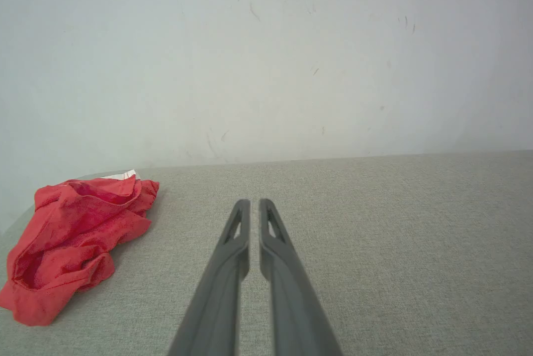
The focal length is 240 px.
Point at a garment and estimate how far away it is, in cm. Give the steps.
Position in the image: (75, 242)
Opposite edges: (41, 325), (106, 177)
Size in the image = √((106 − 41)² + (325 − 177)²) = 162 px
True size ≈ 17.8 cm
Distance from the camera = focal length × true size ÷ size in the image = 240 × 17.8 ÷ 162 = 26.4 cm
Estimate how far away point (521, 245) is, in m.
0.252
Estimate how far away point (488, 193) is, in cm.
33.0
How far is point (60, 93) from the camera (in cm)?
50.2
